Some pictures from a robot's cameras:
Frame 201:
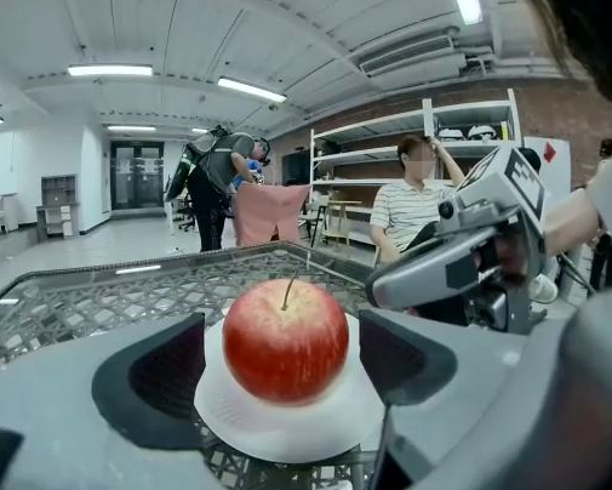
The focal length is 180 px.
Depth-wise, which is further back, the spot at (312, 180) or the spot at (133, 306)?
the spot at (312, 180)
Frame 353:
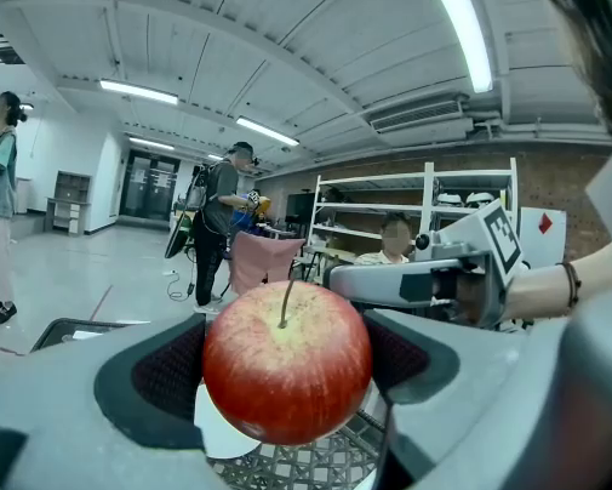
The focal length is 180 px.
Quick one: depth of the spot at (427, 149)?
2.61 m
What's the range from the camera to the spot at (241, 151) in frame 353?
1.53 m
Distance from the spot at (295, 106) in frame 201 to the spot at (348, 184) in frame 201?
2.48 m
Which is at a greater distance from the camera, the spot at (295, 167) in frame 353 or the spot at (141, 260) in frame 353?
the spot at (295, 167) in frame 353
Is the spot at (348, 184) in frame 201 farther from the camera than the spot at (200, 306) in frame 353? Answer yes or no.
yes
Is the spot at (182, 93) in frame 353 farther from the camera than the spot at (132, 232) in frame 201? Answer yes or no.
no
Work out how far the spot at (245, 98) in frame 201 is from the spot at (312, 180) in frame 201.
2.22 m
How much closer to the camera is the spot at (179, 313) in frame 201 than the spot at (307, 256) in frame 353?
3.30 m
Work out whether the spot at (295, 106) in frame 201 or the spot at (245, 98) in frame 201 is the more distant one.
the spot at (295, 106) in frame 201
